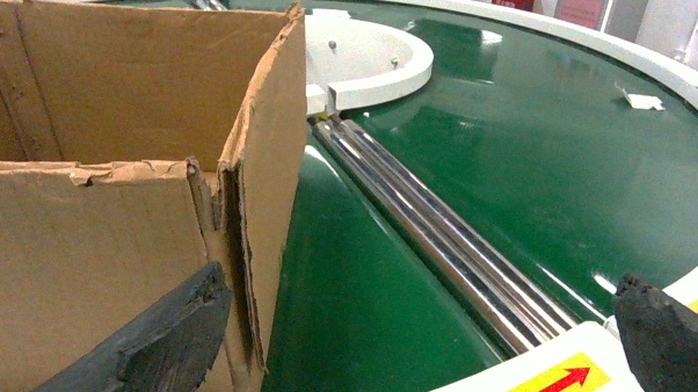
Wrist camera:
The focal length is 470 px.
<question>side-to-side offset of the red arrow stickers near column 552, row 387 from fingertips</question>
<answer>Right: 97 mm</answer>
<question>Would a 50 mm advance of the TCP along its approach vector fall short of the red arrow stickers near column 552, row 387?</question>
<answer>Yes</answer>
<question>How far above or below the gripper's pointing line does the red arrow stickers near column 552, row 387 sit in the in-hand camera?</question>
<answer>Down: 182 mm</answer>
